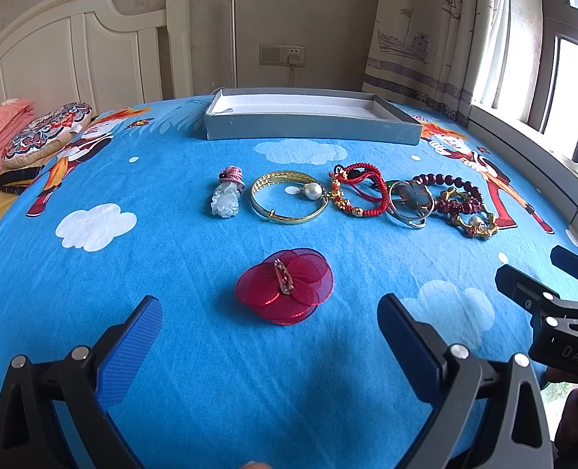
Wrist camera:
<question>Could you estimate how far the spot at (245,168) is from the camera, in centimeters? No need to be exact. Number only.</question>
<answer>24</answer>
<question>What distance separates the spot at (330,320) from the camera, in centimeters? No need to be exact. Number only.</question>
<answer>13</answer>
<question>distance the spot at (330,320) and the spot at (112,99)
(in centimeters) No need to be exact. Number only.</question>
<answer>114</answer>
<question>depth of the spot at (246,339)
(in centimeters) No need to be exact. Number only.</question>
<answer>12</answer>
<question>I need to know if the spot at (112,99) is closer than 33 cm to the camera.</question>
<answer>Nope</answer>
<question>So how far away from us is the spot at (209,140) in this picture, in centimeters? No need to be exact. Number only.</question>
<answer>29</answer>
